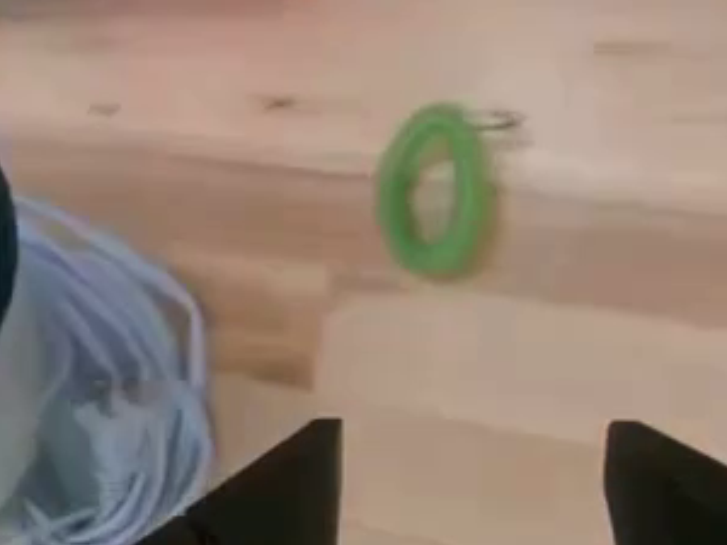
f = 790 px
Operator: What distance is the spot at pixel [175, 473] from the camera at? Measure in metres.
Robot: Approx. 0.286 metres.
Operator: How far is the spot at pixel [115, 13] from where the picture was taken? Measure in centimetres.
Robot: Approx. 32.3 centimetres.
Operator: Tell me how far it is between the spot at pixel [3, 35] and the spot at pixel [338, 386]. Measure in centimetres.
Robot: Approx. 20.6 centimetres.
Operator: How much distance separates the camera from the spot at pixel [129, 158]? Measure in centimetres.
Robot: Approx. 31.6 centimetres.
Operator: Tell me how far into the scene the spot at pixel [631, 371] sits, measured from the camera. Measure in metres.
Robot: Approx. 0.251 metres.
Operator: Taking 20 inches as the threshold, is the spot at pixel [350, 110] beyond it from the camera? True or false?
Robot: False.
